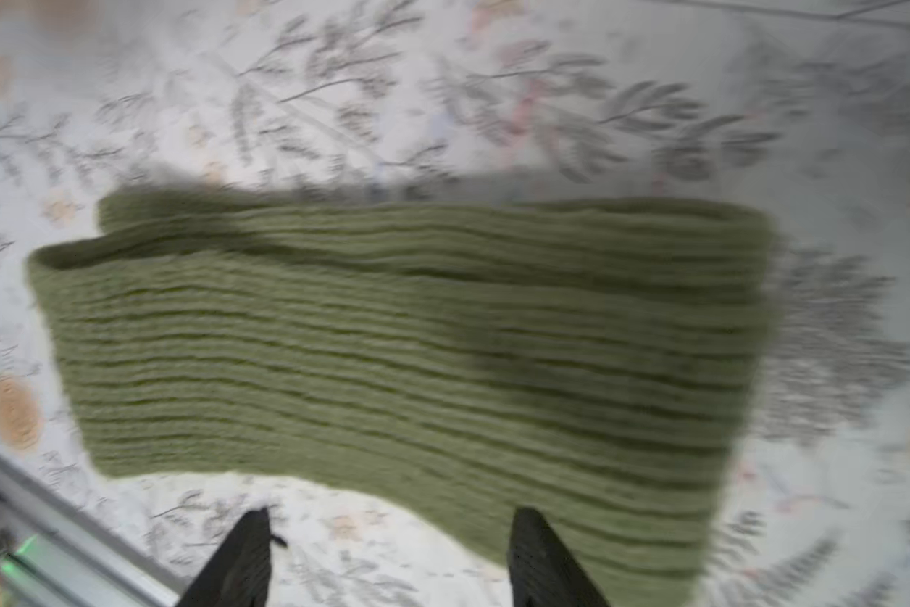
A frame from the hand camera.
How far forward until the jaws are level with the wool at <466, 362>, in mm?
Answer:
61mm forward.
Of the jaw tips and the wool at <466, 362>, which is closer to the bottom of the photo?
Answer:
The jaw tips are nearer the bottom of the photo than the wool at <466, 362>.
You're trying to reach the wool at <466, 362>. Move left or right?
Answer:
Right, that's it.
